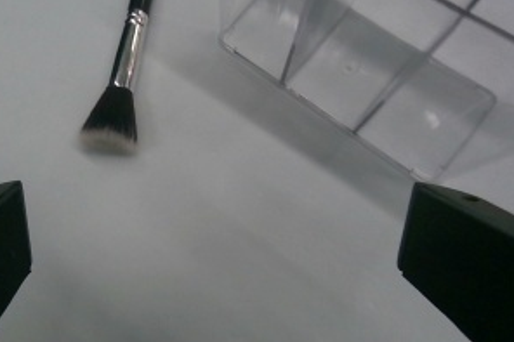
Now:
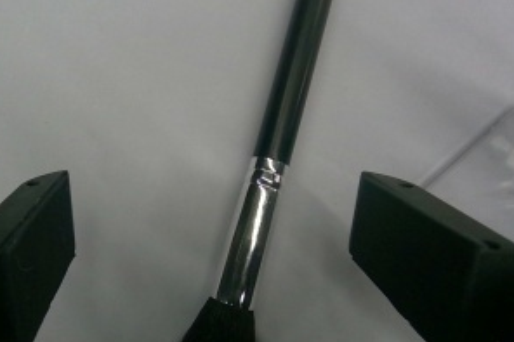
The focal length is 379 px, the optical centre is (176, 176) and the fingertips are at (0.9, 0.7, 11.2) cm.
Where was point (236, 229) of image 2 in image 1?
[121, 47]
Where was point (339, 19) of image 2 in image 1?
out of view
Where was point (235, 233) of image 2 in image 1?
[120, 49]
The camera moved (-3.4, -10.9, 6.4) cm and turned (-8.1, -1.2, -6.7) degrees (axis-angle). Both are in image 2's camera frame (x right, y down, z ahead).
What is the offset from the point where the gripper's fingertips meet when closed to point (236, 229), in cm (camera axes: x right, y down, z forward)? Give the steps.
Same point in image 1: (121, 47)
Lens distortion: small
Corrected for the turn = (121, 47) rotated by (8.1, 1.2, 6.7) degrees = (145, -21)
Parallax in y = -21 - 229 = -250 px
Pixels from centre = -21 - 176 = -197 px
Depth = (focal length * move down - pixels from centre * move ahead) / parallax = (379 * (-10.9) - (-197) * 6.4) / (-250) = (-4131.1 - (-1260.8)) / (-250) = -2870.3 / (-250) = 11.5 cm
Right of the camera = (x - centre x) * depth / focal length = (236 - 176) * 11.5 / 379 = 1.8 cm
Down from the camera = (y - centre y) * depth / focal length = (229 - 176) * 11.5 / 379 = 1.6 cm
Offset = (right, down, depth) - fingertips = (1.8, 1.6, 11.5) - (0.9, 0.7, 11.2) = (0.9, 0.9, 0.3) cm
Between the fingers? yes
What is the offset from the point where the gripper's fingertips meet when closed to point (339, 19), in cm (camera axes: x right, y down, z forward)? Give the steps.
Same point in image 1: out of view, so can't triangulate
Depth by eye ≈ 13.2 cm
Right of the camera = (x - centre x) * depth / focal length = (339 - 176) * 13.2 / 379 = 5.7 cm
Down from the camera = (y - centre y) * depth / focal length = (19 - 176) * 13.2 / 379 = -5.5 cm
Offset = (right, down, depth) - fingertips = (5.7, -5.5, 13.2) - (0.9, 0.7, 11.2) = (4.8, -6.2, 2.0) cm
Between the fingers? no
